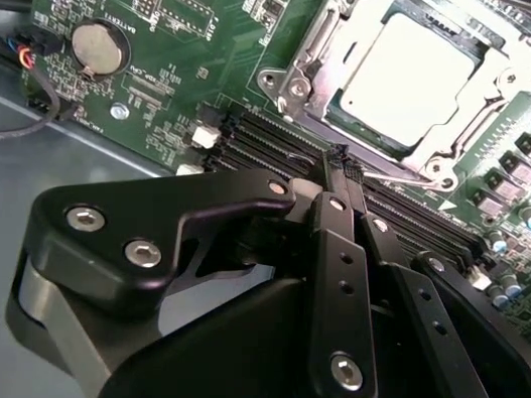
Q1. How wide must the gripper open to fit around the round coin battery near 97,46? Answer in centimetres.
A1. 2.4

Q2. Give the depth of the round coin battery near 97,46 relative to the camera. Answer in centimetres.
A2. 15.9

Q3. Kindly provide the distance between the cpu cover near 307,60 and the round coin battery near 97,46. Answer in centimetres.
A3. 8.5

